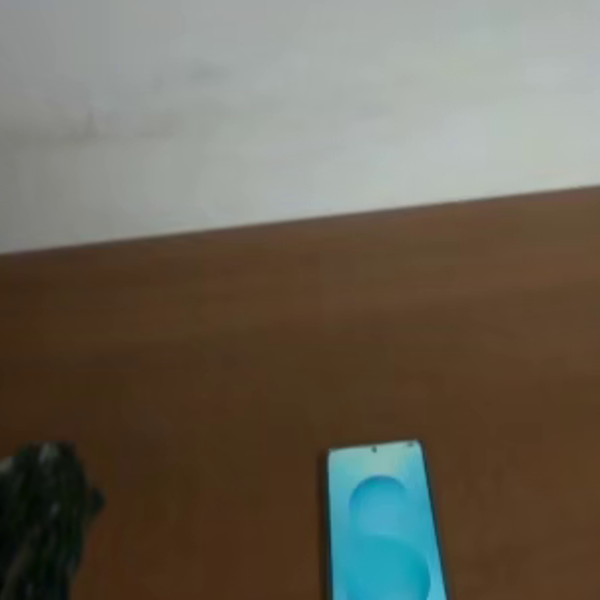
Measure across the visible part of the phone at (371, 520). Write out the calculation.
Actual size ≈ 6.6 cm
Edges: (330, 522), (433, 519)
Size in pixels = √((433 − 330)² + (522 − 519)²) = 103 px
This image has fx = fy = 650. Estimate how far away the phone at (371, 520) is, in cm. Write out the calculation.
Depth = focal length × actual size ÷ size in pixels = 650 × 6.6 ÷ 103 = 41.7 cm
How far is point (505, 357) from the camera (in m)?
0.53
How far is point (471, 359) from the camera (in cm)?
52.7
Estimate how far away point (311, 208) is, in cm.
67.2
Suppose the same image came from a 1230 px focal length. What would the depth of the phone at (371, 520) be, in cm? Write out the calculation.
Depth = focal length × actual size ÷ size in pixels = 1230 × 6.6 ÷ 103 = 78.8 cm
